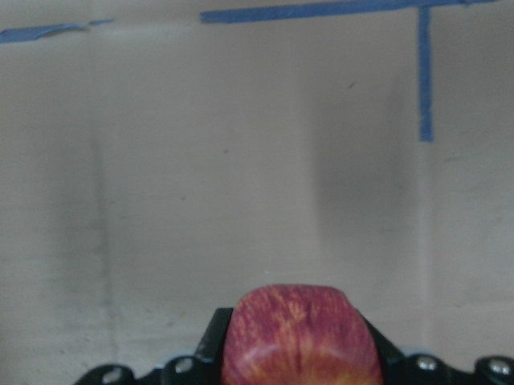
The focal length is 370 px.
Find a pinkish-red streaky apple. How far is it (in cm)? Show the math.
Location: (295, 334)
Edges: (226, 334), (369, 334)
Apparent size = 369 - 226 = 143 px
Physical size ≈ 4.8 cm
Depth = focal length × physical size / apparent size = 370 × 4.8 / 143 = 12.4 cm
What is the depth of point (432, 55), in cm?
27.5
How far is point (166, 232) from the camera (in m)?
0.281
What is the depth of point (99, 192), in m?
0.278
